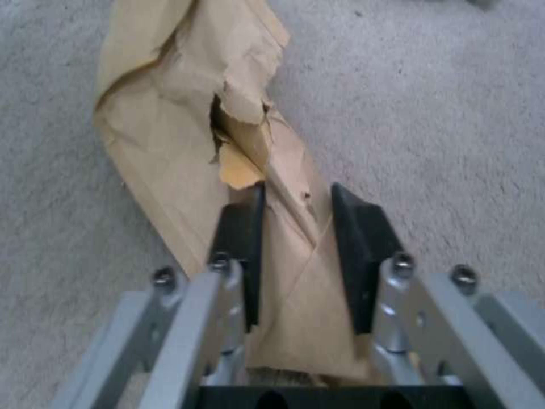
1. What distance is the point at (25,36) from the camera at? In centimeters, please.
20.8 cm.
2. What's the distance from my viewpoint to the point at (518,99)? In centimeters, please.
22.6 cm.
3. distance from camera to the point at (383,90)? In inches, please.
8.4 in.
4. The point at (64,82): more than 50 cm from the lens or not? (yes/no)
No.
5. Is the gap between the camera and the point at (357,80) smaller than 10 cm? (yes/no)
No.
